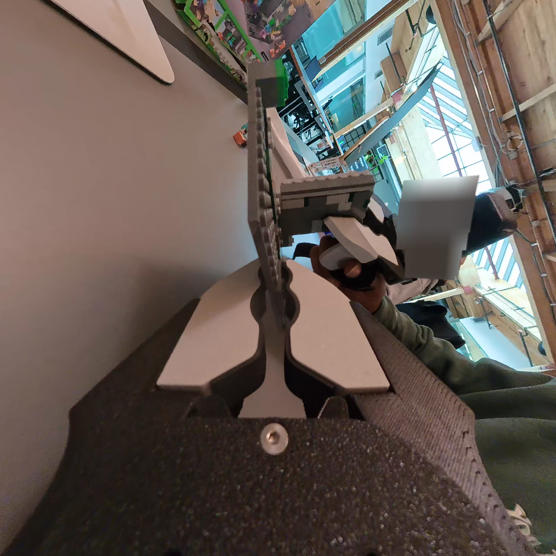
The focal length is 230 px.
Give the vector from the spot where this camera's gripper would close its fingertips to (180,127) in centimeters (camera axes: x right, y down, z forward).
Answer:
(-9.8, -14.4, 9.4)

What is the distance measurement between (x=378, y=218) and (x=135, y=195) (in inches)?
8.06

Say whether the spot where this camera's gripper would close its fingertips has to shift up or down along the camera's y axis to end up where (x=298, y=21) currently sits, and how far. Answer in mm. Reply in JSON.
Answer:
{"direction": "up", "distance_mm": 452}

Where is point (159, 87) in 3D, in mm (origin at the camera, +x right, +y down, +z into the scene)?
(-116, -187, 229)

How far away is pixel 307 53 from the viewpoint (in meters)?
4.55

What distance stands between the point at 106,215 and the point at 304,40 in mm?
6445

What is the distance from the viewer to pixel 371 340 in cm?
7.8

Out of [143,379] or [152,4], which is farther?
[152,4]

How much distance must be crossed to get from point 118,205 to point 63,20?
14.0cm

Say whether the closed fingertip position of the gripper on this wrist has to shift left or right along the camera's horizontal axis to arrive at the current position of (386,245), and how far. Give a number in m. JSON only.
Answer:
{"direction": "right", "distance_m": 0.102}

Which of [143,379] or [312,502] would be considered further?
[143,379]

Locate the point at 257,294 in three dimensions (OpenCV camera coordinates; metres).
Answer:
(-0.009, 0.007, 0.099)

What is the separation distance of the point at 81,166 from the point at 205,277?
10.0cm

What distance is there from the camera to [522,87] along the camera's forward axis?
11.571ft

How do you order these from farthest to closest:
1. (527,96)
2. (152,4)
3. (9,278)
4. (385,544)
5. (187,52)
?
(527,96) → (187,52) → (152,4) → (9,278) → (385,544)

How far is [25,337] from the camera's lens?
0.300ft

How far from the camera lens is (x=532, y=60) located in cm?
323.9

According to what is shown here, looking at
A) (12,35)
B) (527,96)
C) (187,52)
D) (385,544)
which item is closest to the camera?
(385,544)

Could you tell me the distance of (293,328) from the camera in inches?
3.22

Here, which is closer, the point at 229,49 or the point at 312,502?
the point at 312,502

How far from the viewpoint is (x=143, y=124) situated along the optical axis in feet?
0.63

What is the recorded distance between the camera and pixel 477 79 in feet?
12.47

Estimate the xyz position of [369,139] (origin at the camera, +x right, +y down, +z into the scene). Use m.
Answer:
(0.401, -0.604, 1.018)

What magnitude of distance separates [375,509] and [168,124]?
286 mm

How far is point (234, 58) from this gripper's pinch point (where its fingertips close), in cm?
48.5

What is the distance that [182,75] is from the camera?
11.06 inches

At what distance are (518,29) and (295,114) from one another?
3.23 m
